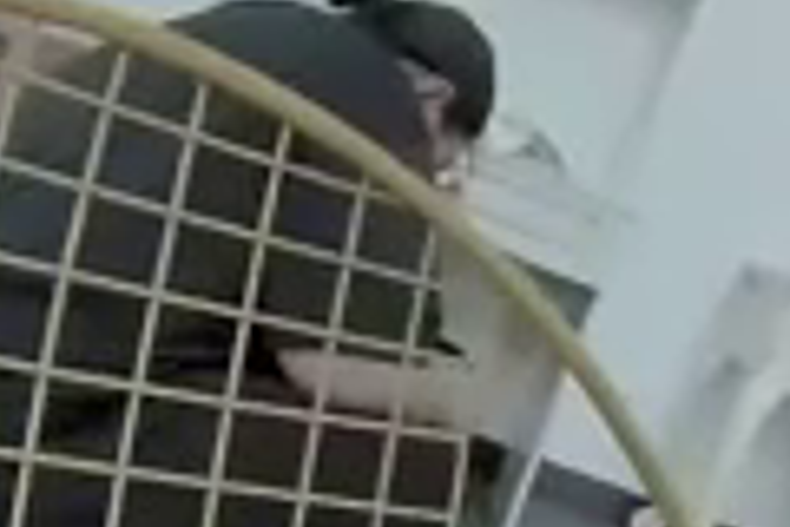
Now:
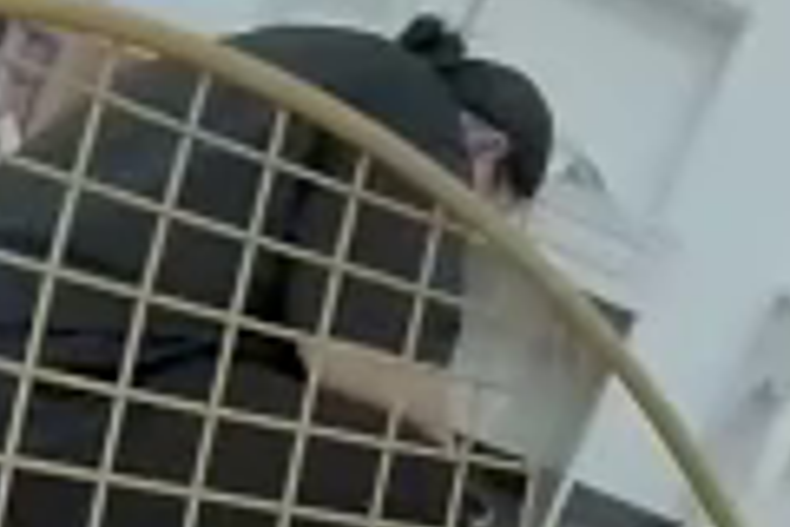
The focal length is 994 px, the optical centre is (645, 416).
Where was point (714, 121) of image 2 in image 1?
[671, 92]
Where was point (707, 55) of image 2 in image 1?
[663, 26]
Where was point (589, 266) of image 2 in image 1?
[543, 242]
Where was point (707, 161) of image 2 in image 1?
[665, 132]
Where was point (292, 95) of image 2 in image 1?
[194, 69]
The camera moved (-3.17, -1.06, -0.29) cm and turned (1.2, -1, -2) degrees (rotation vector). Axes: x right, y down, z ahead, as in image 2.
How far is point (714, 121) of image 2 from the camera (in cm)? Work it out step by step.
Match in image 1: (671, 92)
Lens distortion: too large to triangulate
Estimated depth ≈ 220.4 cm
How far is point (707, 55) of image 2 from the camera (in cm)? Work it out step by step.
Match in image 1: (663, 26)
Lens distortion: too large to triangulate
Estimated depth ≈ 219.4 cm
